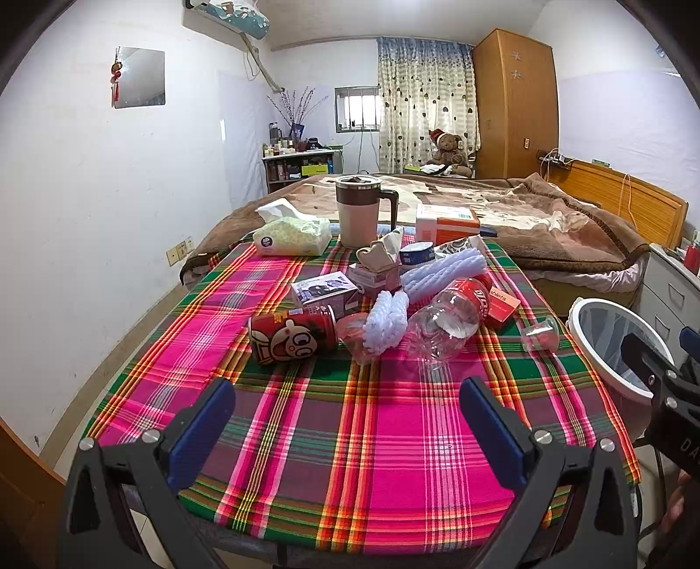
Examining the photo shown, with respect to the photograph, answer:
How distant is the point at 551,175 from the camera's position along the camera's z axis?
4.850 ft

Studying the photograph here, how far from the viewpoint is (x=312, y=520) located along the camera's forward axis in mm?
135

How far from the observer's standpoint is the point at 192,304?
1.215ft

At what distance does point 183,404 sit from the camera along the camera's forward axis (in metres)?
0.22

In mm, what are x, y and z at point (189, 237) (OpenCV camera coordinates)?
(-982, -402, 1445)

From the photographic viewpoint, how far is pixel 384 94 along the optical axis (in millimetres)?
2088

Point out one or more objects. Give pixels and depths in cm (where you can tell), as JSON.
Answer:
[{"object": "orange-white box", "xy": [446, 223], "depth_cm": 47.1}, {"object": "red cartoon can", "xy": [292, 334], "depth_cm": 24.9}, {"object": "small clear cup", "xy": [540, 335]}, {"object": "lidded mug", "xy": [361, 210], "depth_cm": 47.2}, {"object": "tissue pack", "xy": [292, 237], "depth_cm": 47.7}, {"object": "plaid table", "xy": [306, 416], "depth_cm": 21.3}]

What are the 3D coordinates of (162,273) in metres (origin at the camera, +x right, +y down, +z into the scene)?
(-1.026, -0.156, 1.242)

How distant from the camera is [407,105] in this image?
6.974 ft

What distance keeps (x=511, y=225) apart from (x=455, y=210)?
1.879 feet

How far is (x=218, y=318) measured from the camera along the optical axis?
1.116ft

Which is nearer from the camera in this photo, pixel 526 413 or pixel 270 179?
pixel 526 413

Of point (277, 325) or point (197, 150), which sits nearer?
point (277, 325)

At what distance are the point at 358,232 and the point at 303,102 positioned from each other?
2673mm

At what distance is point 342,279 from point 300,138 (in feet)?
9.12

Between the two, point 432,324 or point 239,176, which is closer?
point 432,324

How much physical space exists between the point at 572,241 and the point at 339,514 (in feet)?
3.88

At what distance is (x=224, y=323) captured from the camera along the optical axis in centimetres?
32.9
